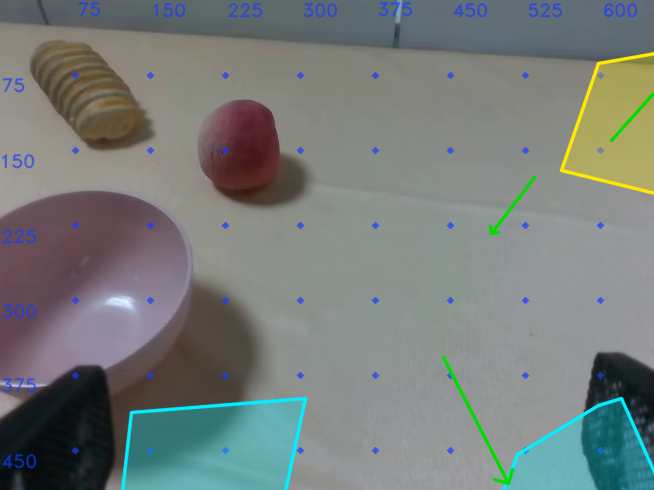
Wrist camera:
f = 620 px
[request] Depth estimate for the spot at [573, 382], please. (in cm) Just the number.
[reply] 41.7
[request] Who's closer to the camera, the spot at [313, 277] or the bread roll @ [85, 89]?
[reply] spot at [313, 277]
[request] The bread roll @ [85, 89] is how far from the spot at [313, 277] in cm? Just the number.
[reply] 27.0
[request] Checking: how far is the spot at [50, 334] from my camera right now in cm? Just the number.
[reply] 42.7
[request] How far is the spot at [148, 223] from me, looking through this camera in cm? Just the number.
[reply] 42.4
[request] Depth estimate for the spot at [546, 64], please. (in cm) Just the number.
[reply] 65.9
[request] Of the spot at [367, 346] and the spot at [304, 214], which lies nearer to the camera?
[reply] spot at [367, 346]
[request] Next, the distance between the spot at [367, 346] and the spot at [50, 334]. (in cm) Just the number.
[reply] 21.6
